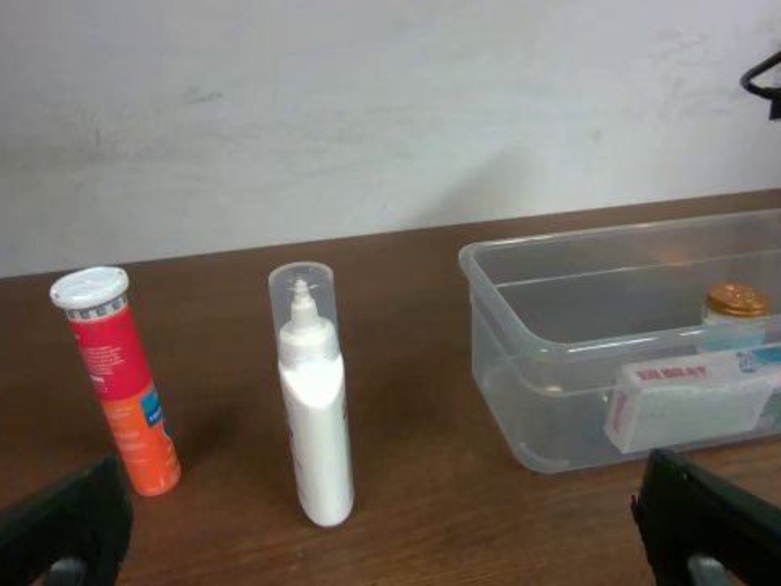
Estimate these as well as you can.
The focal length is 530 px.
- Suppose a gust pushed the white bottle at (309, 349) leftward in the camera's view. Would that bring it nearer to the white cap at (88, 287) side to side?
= yes
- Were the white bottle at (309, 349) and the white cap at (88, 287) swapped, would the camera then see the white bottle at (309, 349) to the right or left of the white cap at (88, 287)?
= left
